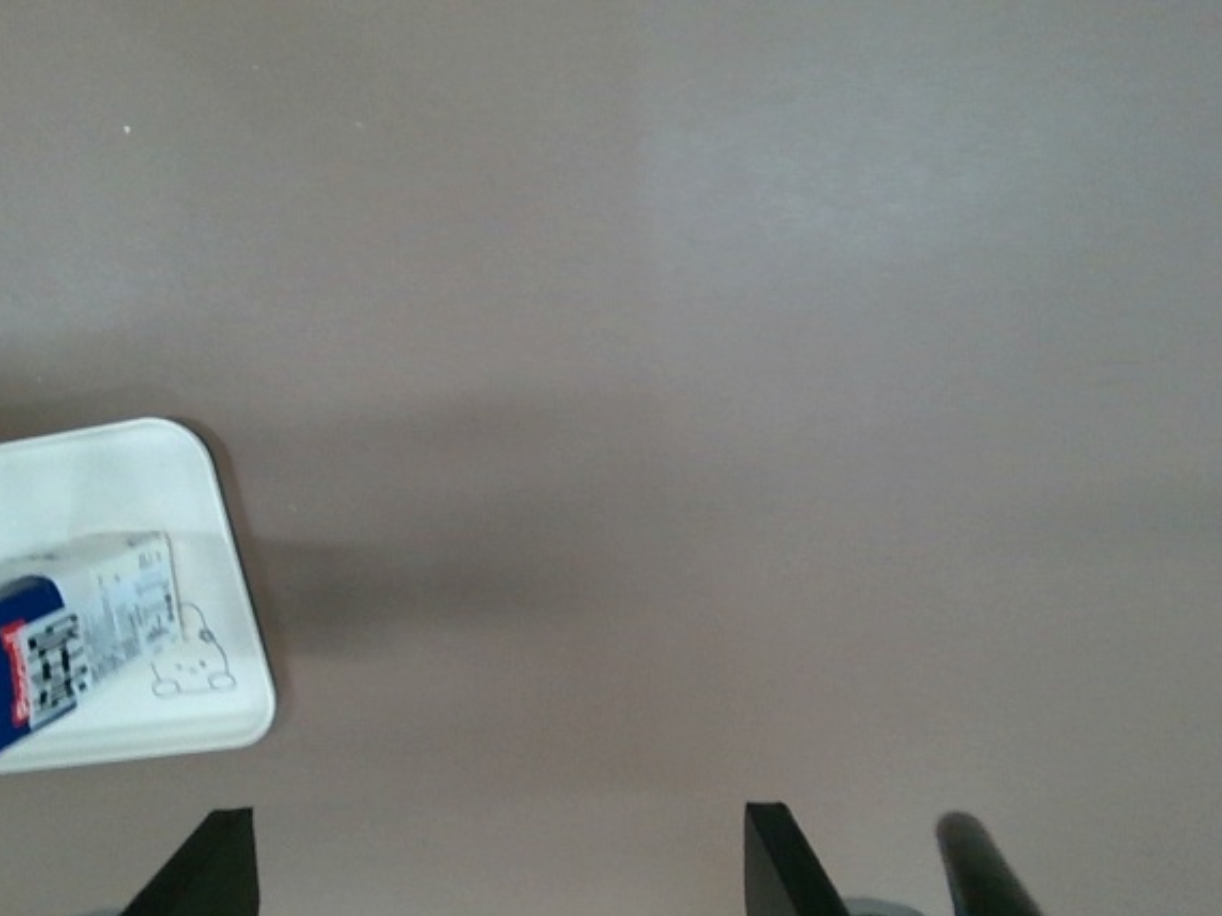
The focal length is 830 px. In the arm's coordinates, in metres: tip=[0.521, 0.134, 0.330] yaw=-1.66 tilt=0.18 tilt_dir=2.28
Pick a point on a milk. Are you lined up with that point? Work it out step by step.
Milk: pixel (13, 666)
Where the gripper would land: (603, 478)
Error right in the image ~ -0.266 m
Error up in the image ~ -0.060 m
Image right, in the arm's axes = (cos(yaw), sin(yaw)) = (cos(-1.66), sin(-1.66)) = (-0.089, -0.996)
Image up, in the arm's axes = (-sin(yaw), cos(yaw)) = (0.996, -0.089)
Move = error right * image right + error up * image up = -0.266 * (-0.089, -0.996) + (-0.060) * (0.996, -0.089) = (-0.036, 0.270) m
Goal = tip + move = (0.521, 0.134) + (-0.036, 0.270) = (0.485, 0.404) m
Distance to move = sqrt((-0.036)**2 + 0.270**2) = 0.272 m
Lined up (within 0.02 m)? 0.272 >= 0.02, so no
